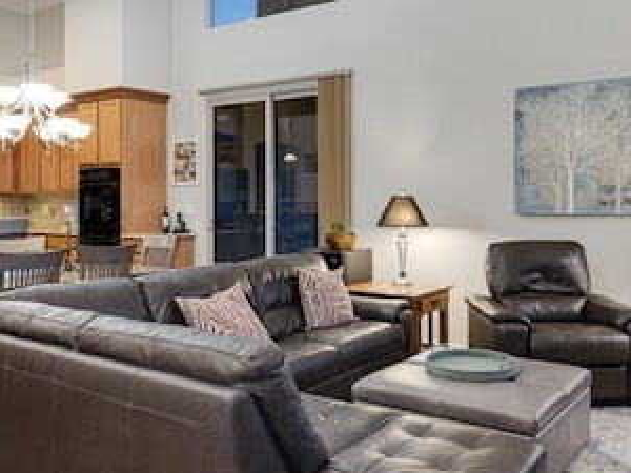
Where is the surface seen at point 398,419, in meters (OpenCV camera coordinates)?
(0.33, 0.71, 2.58)

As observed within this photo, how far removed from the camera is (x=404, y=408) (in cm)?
298

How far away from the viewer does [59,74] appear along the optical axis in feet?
27.9

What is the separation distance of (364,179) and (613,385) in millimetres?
2845

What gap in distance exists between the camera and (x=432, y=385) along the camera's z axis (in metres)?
3.01

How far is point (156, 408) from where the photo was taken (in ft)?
6.42

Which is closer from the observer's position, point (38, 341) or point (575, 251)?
point (38, 341)

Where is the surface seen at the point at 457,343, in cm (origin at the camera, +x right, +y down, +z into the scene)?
(121, 90, 556)

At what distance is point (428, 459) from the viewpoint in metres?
2.17

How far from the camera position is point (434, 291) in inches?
196

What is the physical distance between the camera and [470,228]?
5420mm

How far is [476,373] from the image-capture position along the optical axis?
3.06 m

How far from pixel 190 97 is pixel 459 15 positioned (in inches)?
129

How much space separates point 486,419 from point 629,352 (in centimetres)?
171

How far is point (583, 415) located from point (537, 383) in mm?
415

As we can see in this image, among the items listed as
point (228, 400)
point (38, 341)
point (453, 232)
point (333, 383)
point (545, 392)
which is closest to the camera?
point (228, 400)

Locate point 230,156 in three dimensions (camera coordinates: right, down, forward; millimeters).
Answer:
(-923, -889, 7170)

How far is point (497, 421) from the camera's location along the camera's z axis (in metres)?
2.69

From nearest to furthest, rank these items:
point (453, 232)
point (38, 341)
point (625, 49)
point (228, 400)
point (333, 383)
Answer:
point (228, 400) < point (38, 341) < point (333, 383) < point (625, 49) < point (453, 232)

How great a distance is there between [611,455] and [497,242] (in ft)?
6.71

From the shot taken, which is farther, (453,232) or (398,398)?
(453,232)

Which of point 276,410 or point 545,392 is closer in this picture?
point 276,410

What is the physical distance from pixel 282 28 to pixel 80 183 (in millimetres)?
2923
